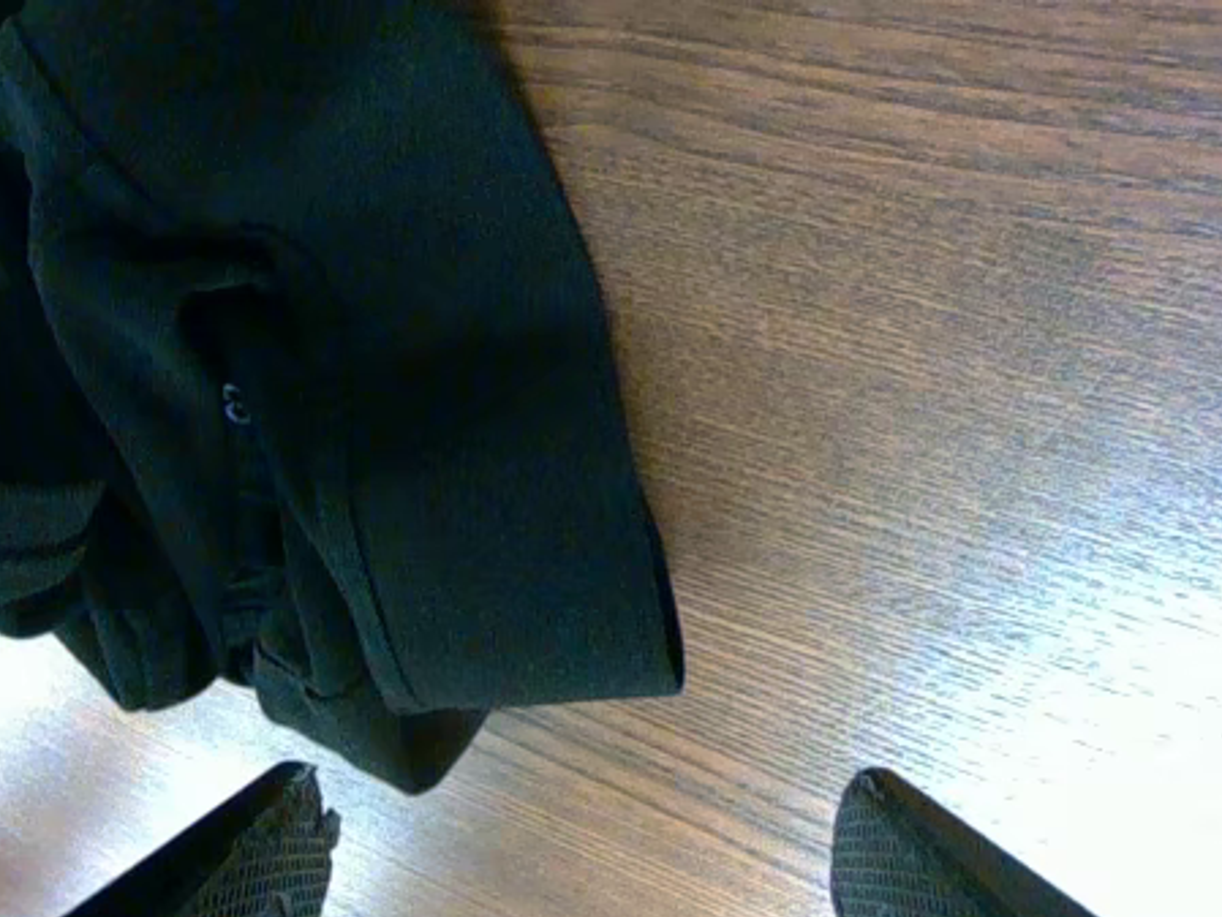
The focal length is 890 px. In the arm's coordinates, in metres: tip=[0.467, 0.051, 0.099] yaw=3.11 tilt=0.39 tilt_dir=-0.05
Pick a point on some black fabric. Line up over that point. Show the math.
Black fabric: at (197, 330)
Where the gripper would land: (778, 462)
Offset right in the picture: about -0.127 m
Offset up in the picture: about 0.022 m
Picture right, in the arm's axes = (cos(yaw), sin(yaw)) = (cos(3.11), sin(3.11)) = (-1.000, 0.032)
Picture up, in the arm's axes = (-sin(yaw), cos(yaw)) = (-0.032, -1.000)
Move = offset right * picture right + offset up * picture up = -0.127 * (-1.000, 0.032) + 0.022 * (-0.032, -1.000) = (0.126, -0.026) m
New position = tip + move = (0.467, 0.051) + (0.126, -0.026) = (0.593, 0.025) m
Length of the move = sqrt(0.126^2 + (-0.026)^2) = 0.129 m
Lined up already (within 0.02 m)? 0.129 >= 0.02, so no
